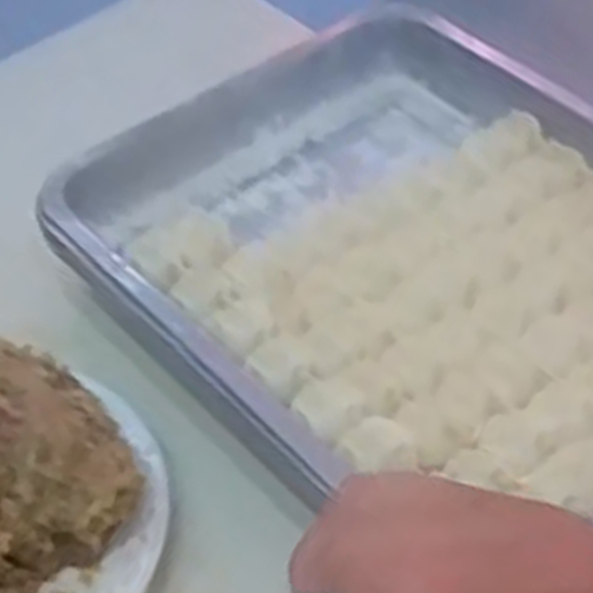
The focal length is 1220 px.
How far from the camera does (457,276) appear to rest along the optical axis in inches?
25.61

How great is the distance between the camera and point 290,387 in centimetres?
61.3

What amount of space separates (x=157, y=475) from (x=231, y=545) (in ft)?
0.17

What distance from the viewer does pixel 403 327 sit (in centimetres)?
63.0

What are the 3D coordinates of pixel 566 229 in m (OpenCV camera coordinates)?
(0.145, -0.036, 0.655)

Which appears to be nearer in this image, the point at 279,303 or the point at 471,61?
the point at 279,303

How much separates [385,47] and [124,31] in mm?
214

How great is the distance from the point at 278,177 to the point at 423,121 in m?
0.10

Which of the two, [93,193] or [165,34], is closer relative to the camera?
[93,193]

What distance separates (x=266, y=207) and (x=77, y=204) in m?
0.11

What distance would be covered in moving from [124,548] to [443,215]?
255mm

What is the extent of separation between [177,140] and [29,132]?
17.1 cm

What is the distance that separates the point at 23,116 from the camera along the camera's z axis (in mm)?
885

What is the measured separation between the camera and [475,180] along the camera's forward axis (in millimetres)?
697

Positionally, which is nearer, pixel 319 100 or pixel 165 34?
pixel 319 100

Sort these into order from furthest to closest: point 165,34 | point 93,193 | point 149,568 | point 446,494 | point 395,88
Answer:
1. point 165,34
2. point 395,88
3. point 93,193
4. point 149,568
5. point 446,494

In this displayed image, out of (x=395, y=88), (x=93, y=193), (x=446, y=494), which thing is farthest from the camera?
(x=395, y=88)

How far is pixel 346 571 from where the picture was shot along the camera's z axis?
0.24 meters

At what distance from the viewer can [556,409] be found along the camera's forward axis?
583 millimetres

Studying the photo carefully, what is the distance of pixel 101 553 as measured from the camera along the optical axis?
1.910ft

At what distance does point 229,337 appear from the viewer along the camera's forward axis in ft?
2.10

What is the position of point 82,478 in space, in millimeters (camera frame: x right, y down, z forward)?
(-100, 85, 571)

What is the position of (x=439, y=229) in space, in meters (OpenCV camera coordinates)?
(0.079, -0.036, 0.675)
